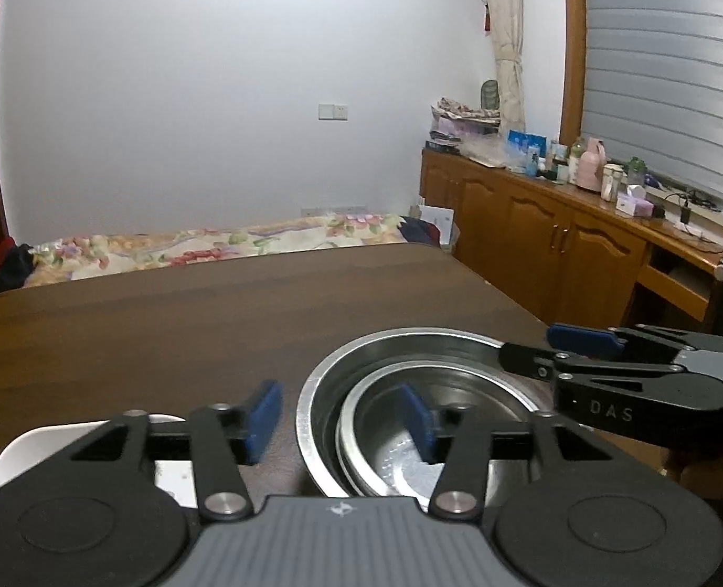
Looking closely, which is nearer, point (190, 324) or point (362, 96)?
point (190, 324)

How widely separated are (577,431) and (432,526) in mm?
51

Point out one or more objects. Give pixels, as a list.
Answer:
- big bowl (318, 396)

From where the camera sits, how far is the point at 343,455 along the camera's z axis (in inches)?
7.14

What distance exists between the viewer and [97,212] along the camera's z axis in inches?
67.11

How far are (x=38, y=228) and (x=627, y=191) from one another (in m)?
2.79

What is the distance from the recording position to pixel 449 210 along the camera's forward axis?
2.06 m

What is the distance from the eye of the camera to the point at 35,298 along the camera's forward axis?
0.36 meters

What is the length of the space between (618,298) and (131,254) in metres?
1.66

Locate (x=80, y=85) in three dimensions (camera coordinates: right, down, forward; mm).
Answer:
(-1410, -1065, 1377)

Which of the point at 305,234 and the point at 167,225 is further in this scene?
the point at 167,225

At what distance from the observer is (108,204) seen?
5.625 ft

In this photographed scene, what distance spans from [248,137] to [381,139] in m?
0.76

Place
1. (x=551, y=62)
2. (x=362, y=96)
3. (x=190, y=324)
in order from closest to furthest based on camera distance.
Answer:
1. (x=190, y=324)
2. (x=551, y=62)
3. (x=362, y=96)

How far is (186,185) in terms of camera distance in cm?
185.2

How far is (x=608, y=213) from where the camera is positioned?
115.4cm

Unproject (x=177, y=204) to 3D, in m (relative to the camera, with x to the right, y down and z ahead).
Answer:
(-0.974, -0.474, 1.872)

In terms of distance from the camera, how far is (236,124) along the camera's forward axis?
1.82 meters
